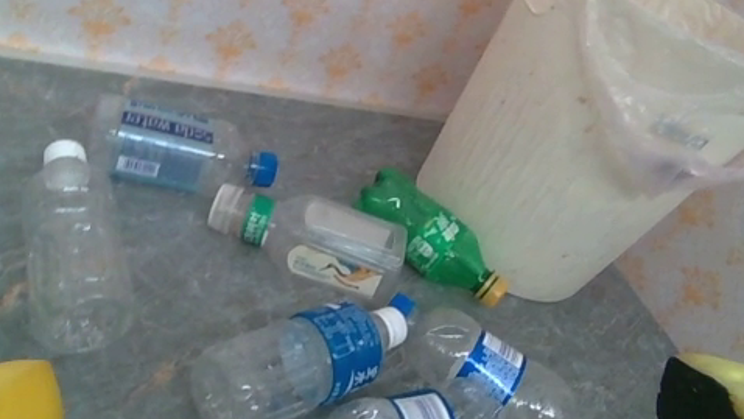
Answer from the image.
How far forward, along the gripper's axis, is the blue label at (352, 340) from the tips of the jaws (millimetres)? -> 251 mm more.
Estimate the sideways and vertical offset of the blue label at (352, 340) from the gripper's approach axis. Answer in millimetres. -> Go 2 mm left and 216 mm down.
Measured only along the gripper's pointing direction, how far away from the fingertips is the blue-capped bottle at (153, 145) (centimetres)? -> 38.2 cm forward.
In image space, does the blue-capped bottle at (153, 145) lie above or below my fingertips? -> In the image, the blue-capped bottle at (153, 145) is above the fingertips.
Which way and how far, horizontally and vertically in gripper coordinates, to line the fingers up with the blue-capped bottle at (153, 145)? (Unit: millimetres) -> Shift 165 mm left and 131 mm down.
